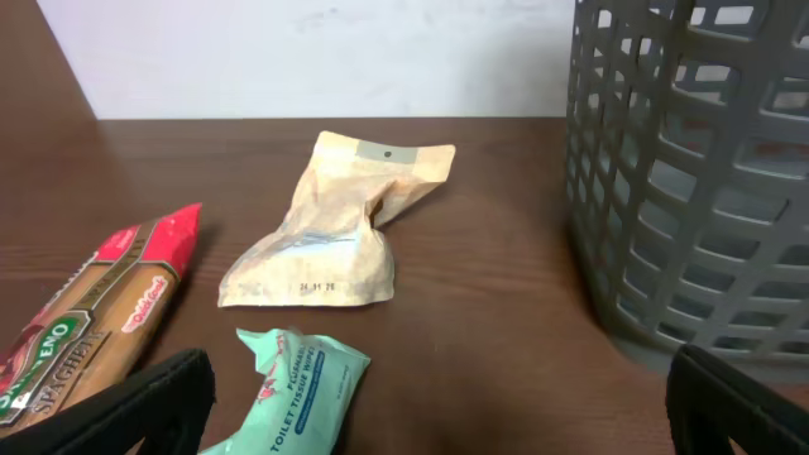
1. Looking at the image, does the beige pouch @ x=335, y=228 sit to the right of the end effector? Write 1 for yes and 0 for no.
0
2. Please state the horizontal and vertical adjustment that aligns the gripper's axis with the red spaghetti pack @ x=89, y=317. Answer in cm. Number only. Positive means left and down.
(21.0, 9.9)
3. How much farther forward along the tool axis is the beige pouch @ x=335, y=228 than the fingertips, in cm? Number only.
23.2
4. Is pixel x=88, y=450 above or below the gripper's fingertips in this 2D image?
below
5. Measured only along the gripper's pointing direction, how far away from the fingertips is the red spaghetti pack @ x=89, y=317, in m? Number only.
0.144
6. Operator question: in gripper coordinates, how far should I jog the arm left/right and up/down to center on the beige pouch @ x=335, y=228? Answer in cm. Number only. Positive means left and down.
(5.9, 7.6)
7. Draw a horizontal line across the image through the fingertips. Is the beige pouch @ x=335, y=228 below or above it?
above
